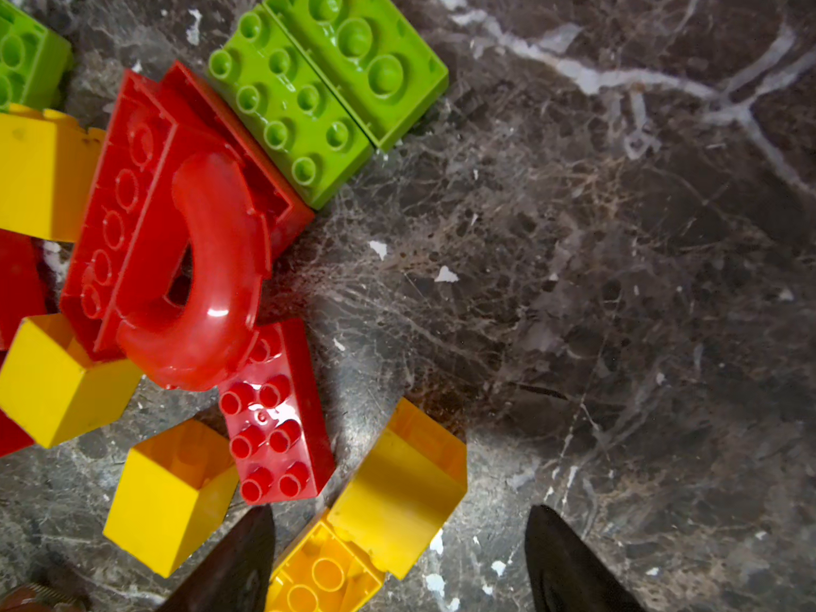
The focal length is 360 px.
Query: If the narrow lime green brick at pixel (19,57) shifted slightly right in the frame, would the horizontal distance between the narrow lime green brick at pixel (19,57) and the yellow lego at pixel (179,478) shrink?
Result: yes
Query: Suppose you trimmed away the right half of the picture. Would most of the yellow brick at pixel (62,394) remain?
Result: yes
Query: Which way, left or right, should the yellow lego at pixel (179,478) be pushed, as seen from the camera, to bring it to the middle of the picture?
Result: right
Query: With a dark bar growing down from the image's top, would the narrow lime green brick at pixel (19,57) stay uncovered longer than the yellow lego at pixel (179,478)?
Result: no
